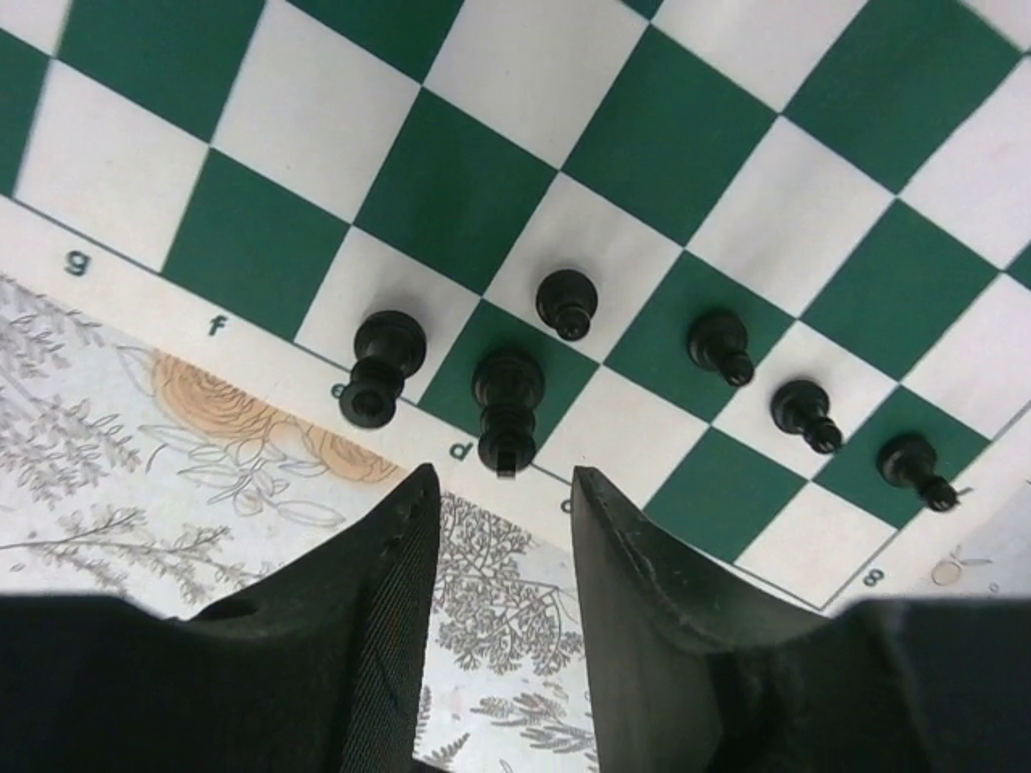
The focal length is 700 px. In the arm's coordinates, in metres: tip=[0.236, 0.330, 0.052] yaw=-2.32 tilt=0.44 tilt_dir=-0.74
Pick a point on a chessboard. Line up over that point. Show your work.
Chessboard: pixel (881, 173)
Spot straight below the gripper: (507, 461)
Gap right in the image ≈ 0.090 m
Gap up in the image ≈ 0.058 m
Image right, in the arm's axes = (cos(yaw), sin(yaw)) = (cos(-2.32), sin(-2.32)) = (-0.681, -0.732)
Image up, in the arm's axes = (-sin(yaw), cos(yaw)) = (0.732, -0.681)
Move = gap right × image right + gap up × image up = 0.090 × (-0.681, -0.732) + 0.058 × (0.732, -0.681) = (-0.019, -0.105) m
Target = tip + move = (0.236, 0.330) + (-0.019, -0.105) = (0.217, 0.225) m
Length of the move = √((-0.019)² + (-0.105)²) = 0.107 m
Lined up before moving (within 0.02 m)? 0.107 ≥ 0.02, so no
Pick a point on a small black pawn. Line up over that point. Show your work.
Small black pawn: pixel (904, 462)
Spot straight below the gripper: (507, 461)
Gap right in the image ≈ 0.112 m
Gap up in the image ≈ -0.020 m
Image right, in the arm's axes = (cos(yaw), sin(yaw)) = (cos(-2.32), sin(-2.32)) = (-0.681, -0.732)
Image up, in the arm's axes = (-sin(yaw), cos(yaw)) = (0.732, -0.681)
Move = gap right × image right + gap up × image up = 0.112 × (-0.681, -0.732) + (-0.020) × (0.732, -0.681) = (-0.091, -0.068) m
Target = tip + move = (0.236, 0.330) + (-0.091, -0.068) = (0.145, 0.262) m
Length of the move = √((-0.091)² + (-0.068)²) = 0.114 m
Lined up before moving (within 0.02 m)? 0.114 ≥ 0.02, so no
